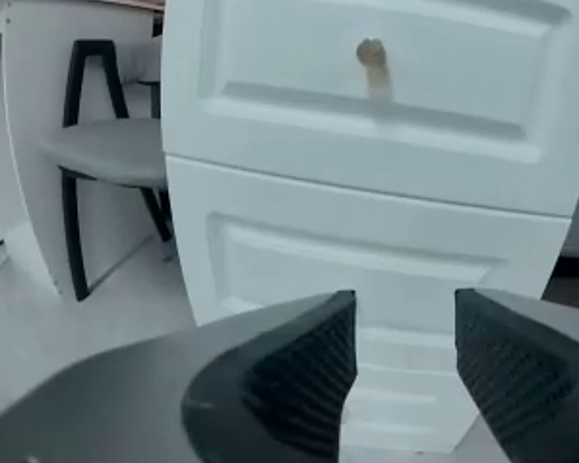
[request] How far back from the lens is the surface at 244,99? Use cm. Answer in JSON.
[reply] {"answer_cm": 23.3}
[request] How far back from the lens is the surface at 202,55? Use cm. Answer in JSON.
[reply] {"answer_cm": 22.7}
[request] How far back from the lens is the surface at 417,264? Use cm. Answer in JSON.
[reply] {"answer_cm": 24.8}
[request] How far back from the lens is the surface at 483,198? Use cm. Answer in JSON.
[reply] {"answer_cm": 19.5}
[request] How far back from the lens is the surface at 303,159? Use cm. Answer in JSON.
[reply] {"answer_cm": 23.6}
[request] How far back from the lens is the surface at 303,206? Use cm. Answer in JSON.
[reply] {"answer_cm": 25.7}
